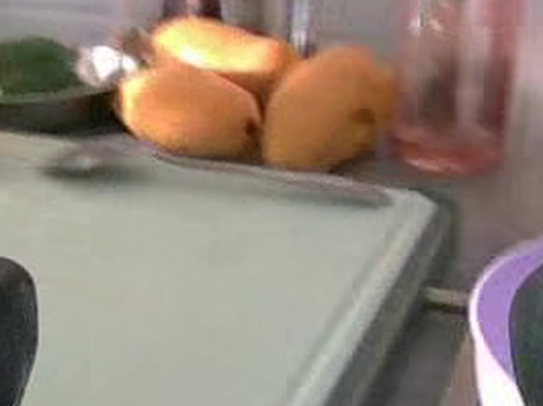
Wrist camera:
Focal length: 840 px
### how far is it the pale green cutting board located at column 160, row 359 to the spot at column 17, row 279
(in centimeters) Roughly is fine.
20

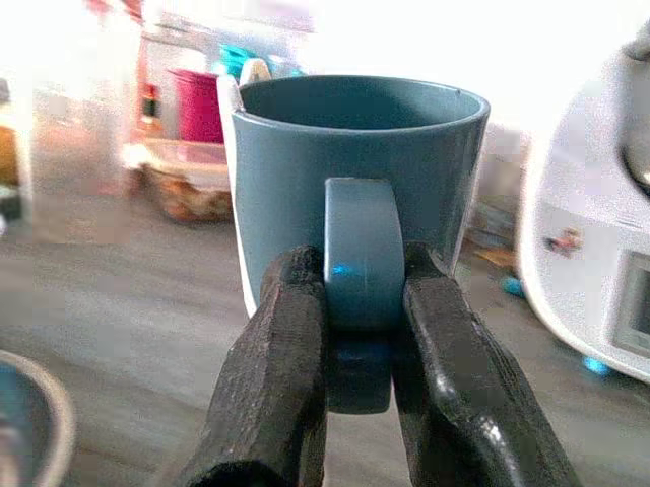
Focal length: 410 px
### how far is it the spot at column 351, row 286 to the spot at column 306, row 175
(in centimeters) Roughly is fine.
3

